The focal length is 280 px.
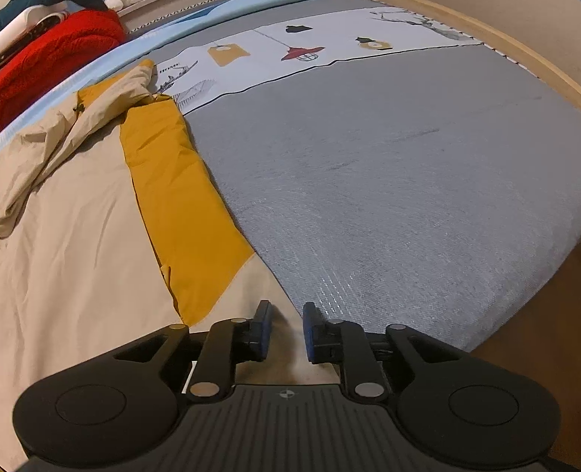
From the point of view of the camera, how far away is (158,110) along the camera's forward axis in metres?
0.294

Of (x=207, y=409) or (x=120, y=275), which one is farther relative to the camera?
(x=120, y=275)

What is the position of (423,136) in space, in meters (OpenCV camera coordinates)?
(0.127, -0.096, 0.236)

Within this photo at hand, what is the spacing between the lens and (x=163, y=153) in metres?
0.238

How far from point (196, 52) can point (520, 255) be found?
615 millimetres

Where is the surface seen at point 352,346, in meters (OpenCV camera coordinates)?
(0.019, 0.033, 0.078)

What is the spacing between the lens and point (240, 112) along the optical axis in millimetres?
292

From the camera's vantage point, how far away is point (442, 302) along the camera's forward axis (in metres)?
0.153

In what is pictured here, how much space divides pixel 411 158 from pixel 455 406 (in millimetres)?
217

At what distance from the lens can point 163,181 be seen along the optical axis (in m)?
0.217

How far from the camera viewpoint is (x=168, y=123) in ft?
0.883

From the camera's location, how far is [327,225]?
0.194 metres

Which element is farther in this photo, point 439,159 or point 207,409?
point 439,159

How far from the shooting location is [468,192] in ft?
0.639

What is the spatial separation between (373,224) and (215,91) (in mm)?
285

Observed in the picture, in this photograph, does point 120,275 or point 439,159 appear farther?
point 439,159

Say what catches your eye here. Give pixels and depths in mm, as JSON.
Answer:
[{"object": "white printed strip", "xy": [290, 51], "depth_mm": 384}, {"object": "grey bed", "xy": [384, 179], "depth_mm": 212}]

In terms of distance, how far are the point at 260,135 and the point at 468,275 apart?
219mm
